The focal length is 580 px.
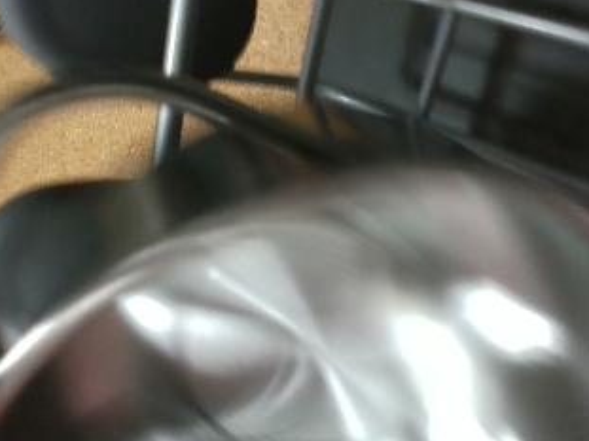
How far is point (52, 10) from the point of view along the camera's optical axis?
11.4 centimetres

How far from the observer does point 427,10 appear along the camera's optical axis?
0.573ft

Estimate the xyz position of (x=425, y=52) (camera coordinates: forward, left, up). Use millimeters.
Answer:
(179, -40, 52)

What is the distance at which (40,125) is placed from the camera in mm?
450

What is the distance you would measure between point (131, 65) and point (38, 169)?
0.376m

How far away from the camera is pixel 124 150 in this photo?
1.280ft

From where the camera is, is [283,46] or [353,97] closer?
[353,97]

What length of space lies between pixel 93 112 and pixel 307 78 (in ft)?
1.015

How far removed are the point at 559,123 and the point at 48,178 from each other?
40.0 centimetres

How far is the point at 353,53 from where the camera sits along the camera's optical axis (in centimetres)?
19.6

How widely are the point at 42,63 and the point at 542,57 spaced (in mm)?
124

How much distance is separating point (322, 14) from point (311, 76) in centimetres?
1.4

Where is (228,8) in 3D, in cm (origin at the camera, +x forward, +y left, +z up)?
(13.7, 1.6, 5.0)

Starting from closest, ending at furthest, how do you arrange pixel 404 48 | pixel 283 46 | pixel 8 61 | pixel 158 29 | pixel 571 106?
pixel 158 29, pixel 571 106, pixel 404 48, pixel 283 46, pixel 8 61

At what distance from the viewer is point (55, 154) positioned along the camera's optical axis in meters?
0.445

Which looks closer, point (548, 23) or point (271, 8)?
point (548, 23)

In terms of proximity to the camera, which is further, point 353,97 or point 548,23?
point 353,97

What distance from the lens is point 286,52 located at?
0.291 meters

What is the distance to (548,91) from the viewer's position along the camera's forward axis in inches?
6.16

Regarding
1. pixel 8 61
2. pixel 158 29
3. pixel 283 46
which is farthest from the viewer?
pixel 8 61

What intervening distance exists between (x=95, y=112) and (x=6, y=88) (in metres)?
0.122

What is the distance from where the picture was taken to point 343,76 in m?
0.201

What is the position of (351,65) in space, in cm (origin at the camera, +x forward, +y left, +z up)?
(19.8, -1.9, 5.3)
